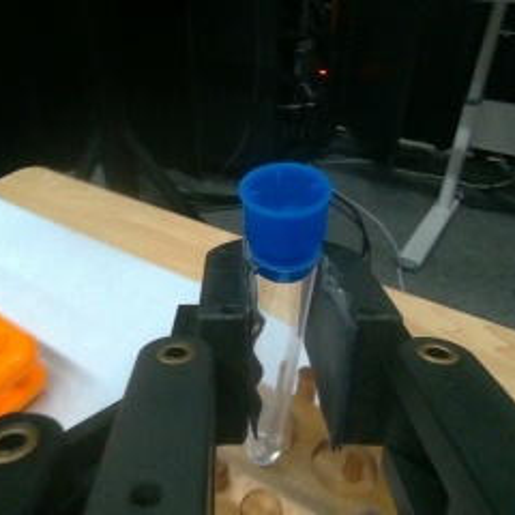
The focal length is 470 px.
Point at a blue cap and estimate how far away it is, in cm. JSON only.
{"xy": [286, 187], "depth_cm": 7.4}
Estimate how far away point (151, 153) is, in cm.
160.4
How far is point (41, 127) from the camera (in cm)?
139.4
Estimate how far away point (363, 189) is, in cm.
175.6
